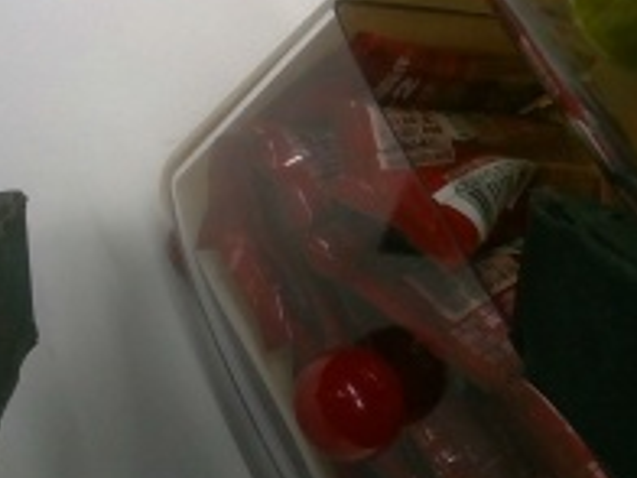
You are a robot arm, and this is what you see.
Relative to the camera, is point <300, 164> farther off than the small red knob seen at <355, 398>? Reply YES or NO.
YES.
